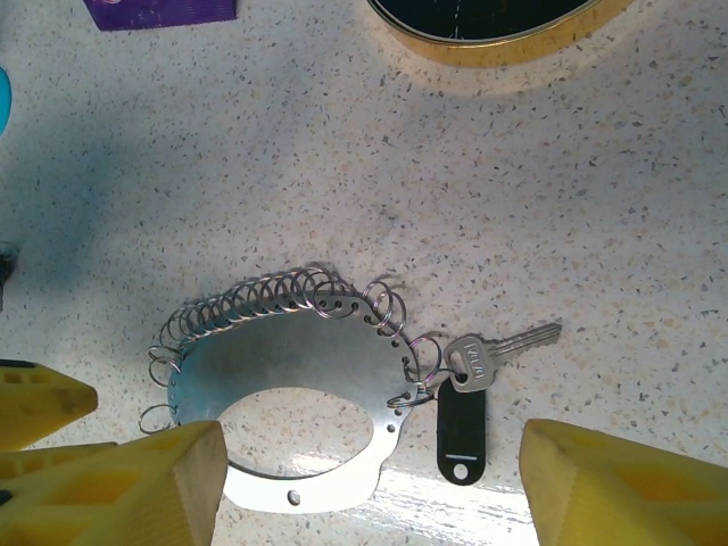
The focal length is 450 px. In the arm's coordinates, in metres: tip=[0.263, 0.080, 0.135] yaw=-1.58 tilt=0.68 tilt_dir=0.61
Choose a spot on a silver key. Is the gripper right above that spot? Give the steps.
Silver key: pixel (489, 356)
Spot straight below the gripper: (486, 370)
Error right in the image ≈ 0.001 m
Error up in the image ≈ 0.007 m
Image right, in the arm's axes = (cos(yaw), sin(yaw)) = (cos(-1.58), sin(-1.58)) = (-0.009, -1.000)
Image up, in the arm's axes = (-sin(yaw), cos(yaw)) = (1.000, -0.009)
Move = error right × image right + error up × image up = 0.001 × (-0.009, -1.000) + 0.007 × (1.000, -0.009) = (0.007, -0.001) m
Target = tip + move = (0.263, 0.080) + (0.007, -0.001) = (0.270, 0.079) m
Length of the move = √(0.007² + (-0.001)²) = 0.007 m
Lined up (within 0.02 m)? 0.007 < 0.02, so yes
